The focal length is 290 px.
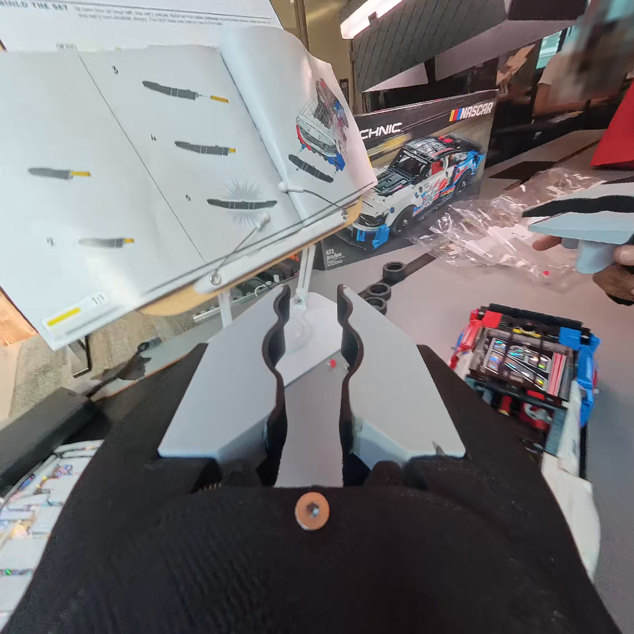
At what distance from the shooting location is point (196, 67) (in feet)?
0.882

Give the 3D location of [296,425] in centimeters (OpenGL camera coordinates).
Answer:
(-2.3, -12.0, -31.9)

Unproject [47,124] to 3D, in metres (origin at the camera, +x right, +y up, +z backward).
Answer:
(-0.198, 0.141, -0.208)

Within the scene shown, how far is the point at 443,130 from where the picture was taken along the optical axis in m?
0.533

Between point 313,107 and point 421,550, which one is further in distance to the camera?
point 313,107

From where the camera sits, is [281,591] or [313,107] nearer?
[281,591]

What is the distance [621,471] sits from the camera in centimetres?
24.0

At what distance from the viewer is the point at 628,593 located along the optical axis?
0.186 m

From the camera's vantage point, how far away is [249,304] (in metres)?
0.545

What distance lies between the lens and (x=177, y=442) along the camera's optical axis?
0.213 feet

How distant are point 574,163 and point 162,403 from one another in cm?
126.2

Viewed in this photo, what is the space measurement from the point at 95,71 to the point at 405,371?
0.327m

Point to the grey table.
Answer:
(619, 491)

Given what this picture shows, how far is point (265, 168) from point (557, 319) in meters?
0.359

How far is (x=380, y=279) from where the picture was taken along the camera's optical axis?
548 millimetres

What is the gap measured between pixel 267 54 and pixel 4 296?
2.363 metres

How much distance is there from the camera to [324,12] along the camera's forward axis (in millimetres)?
3725
